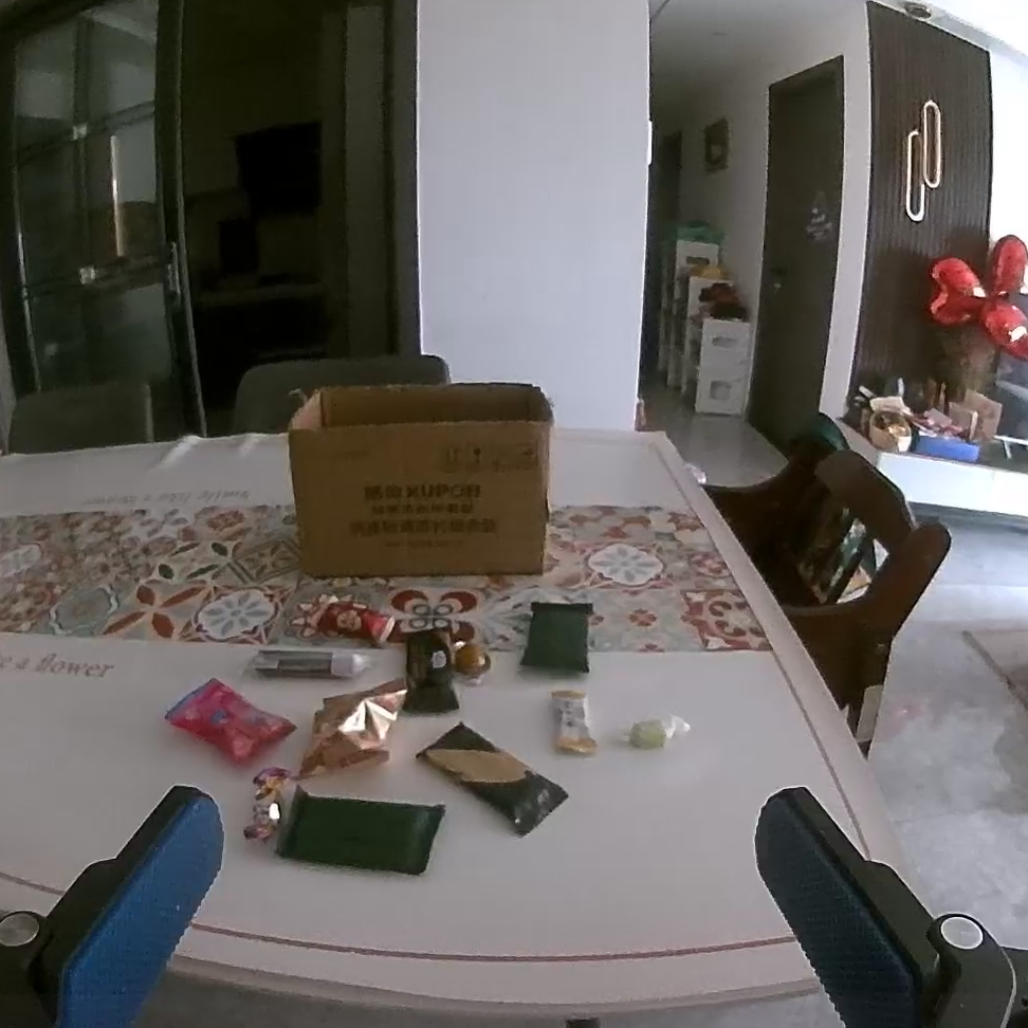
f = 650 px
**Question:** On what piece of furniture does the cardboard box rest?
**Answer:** The cardboard box rests on the table.

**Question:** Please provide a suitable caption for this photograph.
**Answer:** Assorted wrapped snacks lie in front of a cardboard box on a table, with gripper fingers in the foreground.

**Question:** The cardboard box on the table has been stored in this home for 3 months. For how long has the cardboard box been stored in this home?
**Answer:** The cardboard box has been stored in this home for 3 months.

**Question:** Which one is more in the foreground, the gold foil bag @ (352,727) or the open cardboard box @ (418,480)?
**Answer:** the gold foil bag

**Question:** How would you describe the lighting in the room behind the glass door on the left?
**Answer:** Very dim and dark.

**Question:** closer one? the black-and-gold packet @ (493,775) / the white table @ (586,916)
**Answer:** the white table

